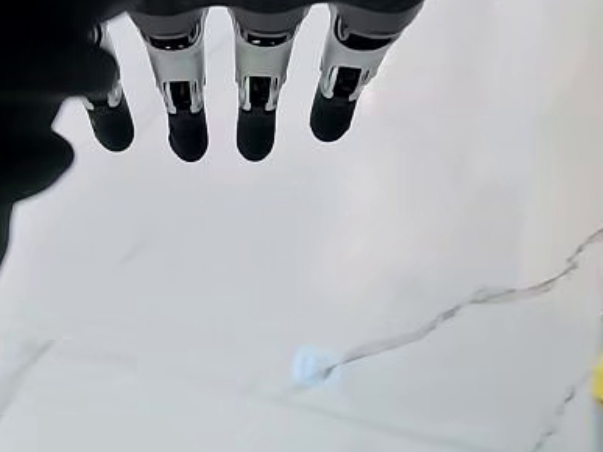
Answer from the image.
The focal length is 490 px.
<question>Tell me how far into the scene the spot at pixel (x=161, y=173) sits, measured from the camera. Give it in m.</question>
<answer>0.667 meters.</answer>
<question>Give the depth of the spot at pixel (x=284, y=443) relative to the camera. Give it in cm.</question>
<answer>58.8 centimeters.</answer>
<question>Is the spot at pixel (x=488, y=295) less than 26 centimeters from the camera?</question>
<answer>Nope.</answer>
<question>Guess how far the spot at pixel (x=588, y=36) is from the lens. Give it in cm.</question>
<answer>57.5 centimeters.</answer>
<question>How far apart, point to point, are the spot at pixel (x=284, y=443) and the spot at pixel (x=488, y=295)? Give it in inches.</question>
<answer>11.1 inches.</answer>
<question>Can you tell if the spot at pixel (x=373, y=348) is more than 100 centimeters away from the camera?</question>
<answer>Nope.</answer>
